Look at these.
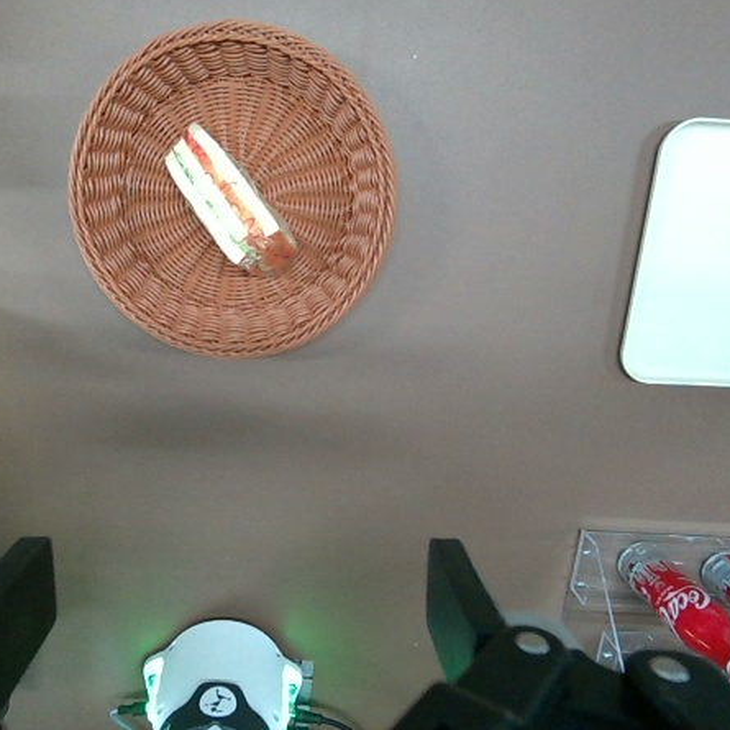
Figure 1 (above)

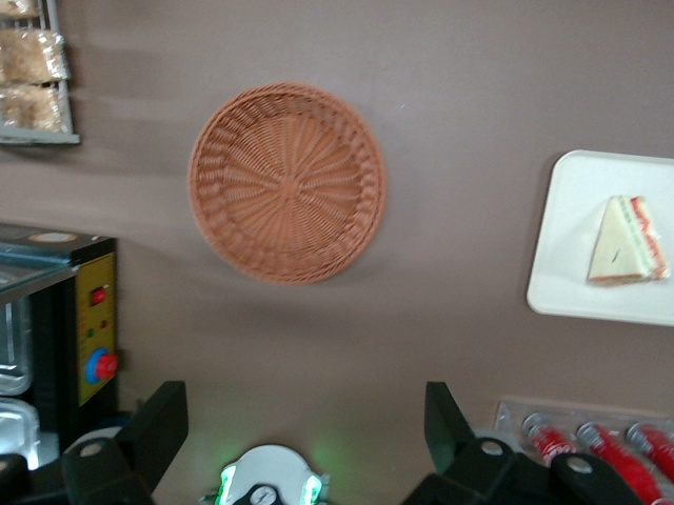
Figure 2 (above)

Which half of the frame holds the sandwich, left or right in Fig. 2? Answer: right
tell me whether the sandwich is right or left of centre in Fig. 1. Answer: left
